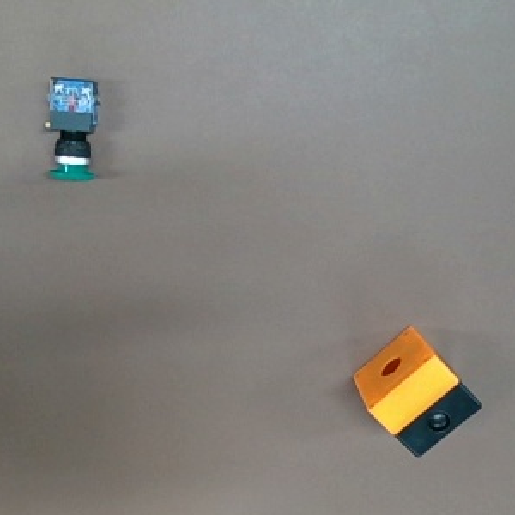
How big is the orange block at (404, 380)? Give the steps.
Physical size ≈ 7.1 cm
Endpoints: (369, 411), (435, 353)
Size in the image = √((435 - 369)² + (411 - 353)²) = 88 px
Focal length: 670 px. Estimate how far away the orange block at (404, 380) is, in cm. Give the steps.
Distance from the camera = focal length × physical size / size in the image = 670 × 7.1 / 88 = 54.1 cm
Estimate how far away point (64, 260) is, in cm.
59.1
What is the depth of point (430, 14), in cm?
51.9
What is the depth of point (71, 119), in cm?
52.4
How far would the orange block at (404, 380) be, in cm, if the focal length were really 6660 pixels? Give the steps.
Distance from the camera = focal length × physical size / size in the image = 6660 × 7.1 / 88 = 537.3 cm
